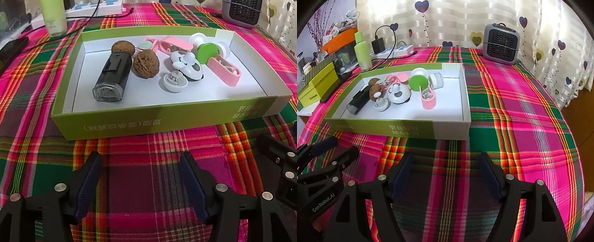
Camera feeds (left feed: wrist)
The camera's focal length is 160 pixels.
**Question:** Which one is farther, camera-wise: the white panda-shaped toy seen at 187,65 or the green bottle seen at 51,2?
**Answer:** green bottle

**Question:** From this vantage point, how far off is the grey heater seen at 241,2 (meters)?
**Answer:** 0.287

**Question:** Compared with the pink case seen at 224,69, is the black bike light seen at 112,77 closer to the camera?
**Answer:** Yes.

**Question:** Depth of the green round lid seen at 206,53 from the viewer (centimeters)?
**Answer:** 18.9

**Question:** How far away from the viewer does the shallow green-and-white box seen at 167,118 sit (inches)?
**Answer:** 4.9

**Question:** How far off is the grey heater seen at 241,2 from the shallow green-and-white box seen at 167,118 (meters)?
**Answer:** 0.407

